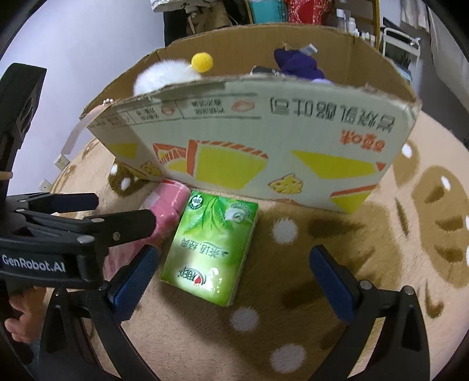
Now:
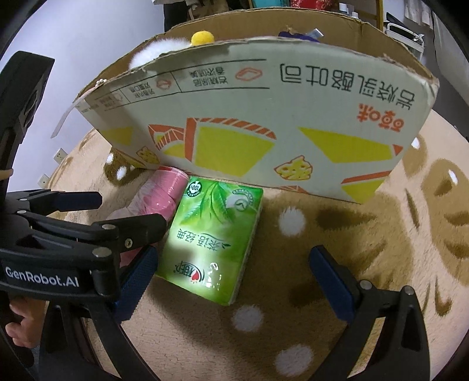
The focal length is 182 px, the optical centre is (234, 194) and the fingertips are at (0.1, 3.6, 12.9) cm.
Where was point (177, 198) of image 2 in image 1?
[180, 210]
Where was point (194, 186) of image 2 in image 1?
[196, 200]
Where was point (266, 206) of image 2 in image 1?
[262, 217]
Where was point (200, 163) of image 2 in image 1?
[201, 177]
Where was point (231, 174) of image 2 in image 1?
[229, 188]
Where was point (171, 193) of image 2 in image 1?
[174, 205]
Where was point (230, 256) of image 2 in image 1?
[229, 263]
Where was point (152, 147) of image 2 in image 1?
[156, 162]
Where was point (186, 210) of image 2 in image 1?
[189, 221]
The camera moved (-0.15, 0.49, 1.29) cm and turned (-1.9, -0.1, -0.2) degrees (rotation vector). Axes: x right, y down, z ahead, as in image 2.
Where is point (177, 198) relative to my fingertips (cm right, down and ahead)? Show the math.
In image 1: (180, 210)
Lens distortion: small
With the camera's turn undone = (180, 210) rotated by (1.9, 0.1, 0.2) degrees = (180, 204)
Parallax in y = 204 - 198 = 6 px, too small to triangulate
Depth by eye ~ 13.4 cm
Right of the camera = (x - centre x) * depth / focal length = (177 - 234) * 13.4 / 182 = -4.2 cm
Down from the camera = (y - centre y) * depth / focal length = (198 - 194) * 13.4 / 182 = 0.3 cm
Offset = (right, down, depth) - fingertips = (-4.2, 0.3, 13.4) - (0.1, 3.6, 12.9) = (-4.3, -3.3, 0.5) cm
Between the fingers? no
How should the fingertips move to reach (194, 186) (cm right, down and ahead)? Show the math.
In image 1: (196, 200)
Lens distortion: small
With the camera's turn undone = (196, 200) rotated by (1.9, 0.1, 0.2) degrees = (196, 194)
Parallax in y = 194 - 186 = 8 px, too small to triangulate
Depth by eye ~ 11.8 cm
Right of the camera = (x - centre x) * depth / focal length = (194 - 234) * 11.8 / 182 = -2.6 cm
Down from the camera = (y - centre y) * depth / focal length = (186 - 194) * 11.8 / 182 = -0.5 cm
Offset = (right, down, depth) - fingertips = (-2.6, -0.5, 11.8) - (0.1, 3.6, 12.9) = (-2.7, -4.1, -1.1) cm
Between the fingers? no
